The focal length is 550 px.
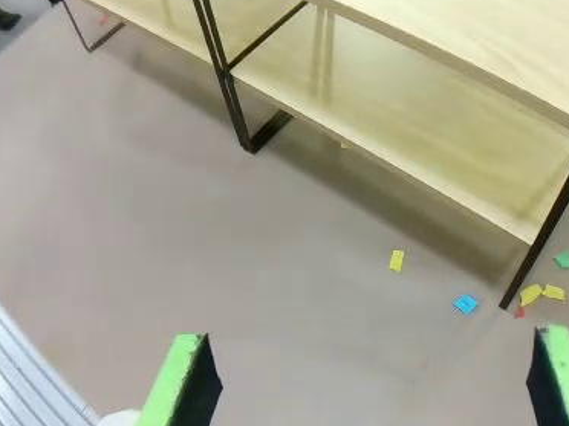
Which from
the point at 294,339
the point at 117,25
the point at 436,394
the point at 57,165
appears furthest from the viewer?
the point at 117,25

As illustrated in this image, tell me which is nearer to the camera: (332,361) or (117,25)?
(332,361)

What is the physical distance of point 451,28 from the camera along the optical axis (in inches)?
15.11

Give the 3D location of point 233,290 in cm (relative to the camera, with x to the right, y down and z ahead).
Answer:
(-6.4, 9.6, 67.5)

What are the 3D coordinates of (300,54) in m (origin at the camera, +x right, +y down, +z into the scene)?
(0.017, -0.190, 0.642)

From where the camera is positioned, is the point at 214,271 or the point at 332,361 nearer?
the point at 332,361

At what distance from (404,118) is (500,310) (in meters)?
0.256

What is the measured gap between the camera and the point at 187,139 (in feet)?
2.639

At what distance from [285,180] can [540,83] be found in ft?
1.435

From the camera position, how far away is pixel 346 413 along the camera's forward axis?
583mm

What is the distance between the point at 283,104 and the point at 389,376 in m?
0.328

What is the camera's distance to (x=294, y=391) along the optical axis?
1.980 feet

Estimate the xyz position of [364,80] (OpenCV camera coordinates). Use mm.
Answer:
(89, -151, 607)

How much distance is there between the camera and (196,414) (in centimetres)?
12.6

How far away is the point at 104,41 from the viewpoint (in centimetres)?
94.9

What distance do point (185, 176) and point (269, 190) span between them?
0.126 meters

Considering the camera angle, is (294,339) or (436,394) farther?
(294,339)

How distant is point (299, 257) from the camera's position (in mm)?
685

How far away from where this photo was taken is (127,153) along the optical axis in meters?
0.807

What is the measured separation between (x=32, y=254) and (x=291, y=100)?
17.22 inches

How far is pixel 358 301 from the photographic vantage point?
2.117 feet

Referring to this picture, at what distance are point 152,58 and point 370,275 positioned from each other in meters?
0.534

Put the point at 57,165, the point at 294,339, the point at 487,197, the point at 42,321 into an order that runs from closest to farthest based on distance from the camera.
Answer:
the point at 487,197
the point at 294,339
the point at 42,321
the point at 57,165
